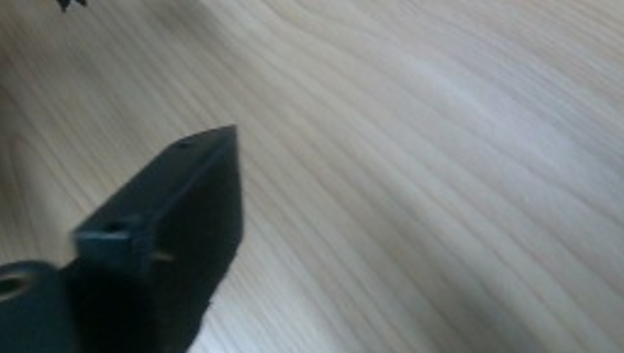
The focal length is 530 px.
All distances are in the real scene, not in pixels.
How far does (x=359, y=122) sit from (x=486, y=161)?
4.4 cm

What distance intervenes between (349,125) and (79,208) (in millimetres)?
99

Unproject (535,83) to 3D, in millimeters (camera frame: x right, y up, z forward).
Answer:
(72, 30, 163)

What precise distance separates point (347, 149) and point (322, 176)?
12 millimetres

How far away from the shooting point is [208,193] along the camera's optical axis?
0.086m

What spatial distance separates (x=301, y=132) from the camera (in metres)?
0.183

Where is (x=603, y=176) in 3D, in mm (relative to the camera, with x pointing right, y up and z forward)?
(84, 0, 144)

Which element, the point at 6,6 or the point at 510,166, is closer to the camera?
the point at 510,166

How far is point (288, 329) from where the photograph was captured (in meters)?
0.156

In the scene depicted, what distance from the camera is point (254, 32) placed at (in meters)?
0.210

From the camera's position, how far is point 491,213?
0.151 metres

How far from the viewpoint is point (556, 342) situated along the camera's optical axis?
131mm

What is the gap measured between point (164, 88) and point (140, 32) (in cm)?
3.6

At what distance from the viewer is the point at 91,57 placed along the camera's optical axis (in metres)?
0.232

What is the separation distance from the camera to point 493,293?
14.1cm

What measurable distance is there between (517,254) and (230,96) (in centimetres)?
11.6

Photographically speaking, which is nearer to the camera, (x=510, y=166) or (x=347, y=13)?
(x=510, y=166)

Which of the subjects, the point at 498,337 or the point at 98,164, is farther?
the point at 98,164

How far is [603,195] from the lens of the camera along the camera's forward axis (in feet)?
0.465

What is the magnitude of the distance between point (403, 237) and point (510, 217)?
3.2cm

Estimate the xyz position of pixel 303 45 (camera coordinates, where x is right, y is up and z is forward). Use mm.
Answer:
(-3, 50, 199)

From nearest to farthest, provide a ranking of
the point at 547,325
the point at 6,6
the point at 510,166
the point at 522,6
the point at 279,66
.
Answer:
the point at 547,325, the point at 510,166, the point at 522,6, the point at 279,66, the point at 6,6

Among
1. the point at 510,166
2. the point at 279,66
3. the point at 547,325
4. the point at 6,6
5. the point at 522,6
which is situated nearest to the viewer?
the point at 547,325
